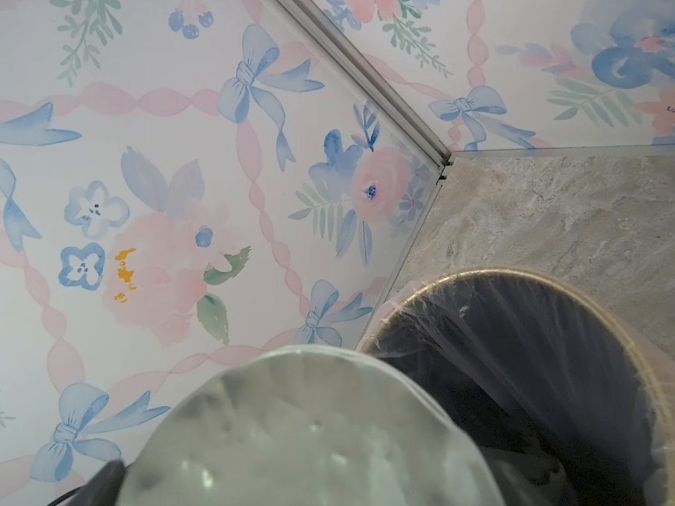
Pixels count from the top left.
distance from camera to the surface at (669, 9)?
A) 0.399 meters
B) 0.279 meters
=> A)
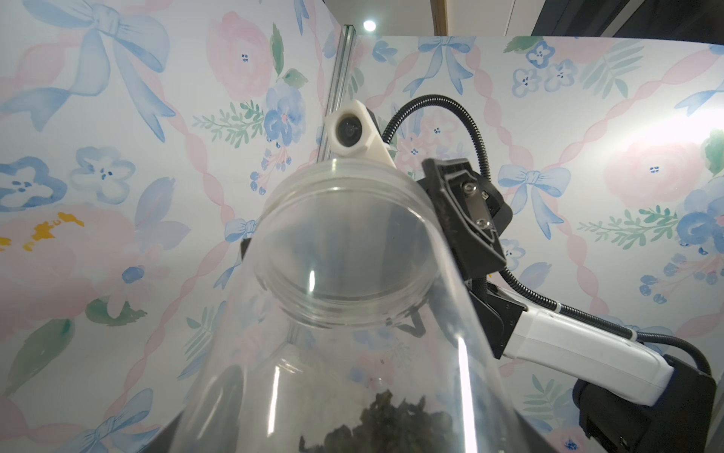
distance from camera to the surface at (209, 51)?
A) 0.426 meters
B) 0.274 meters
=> A)
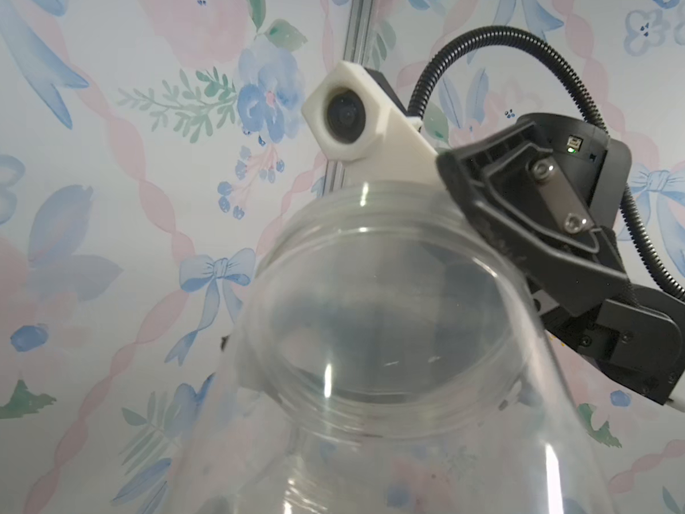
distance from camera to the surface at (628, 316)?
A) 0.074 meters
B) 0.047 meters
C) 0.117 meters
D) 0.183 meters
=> D)
